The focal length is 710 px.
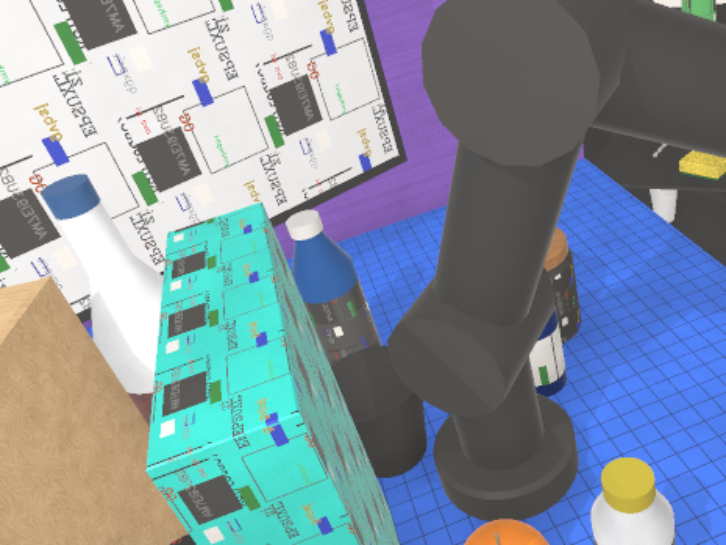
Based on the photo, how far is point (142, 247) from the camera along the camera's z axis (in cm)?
69.1

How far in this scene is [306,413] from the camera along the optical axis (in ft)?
0.909

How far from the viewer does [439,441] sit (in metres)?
0.564

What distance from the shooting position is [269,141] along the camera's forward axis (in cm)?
71.3

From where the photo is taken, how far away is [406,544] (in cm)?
53.5

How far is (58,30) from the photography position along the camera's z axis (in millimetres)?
599
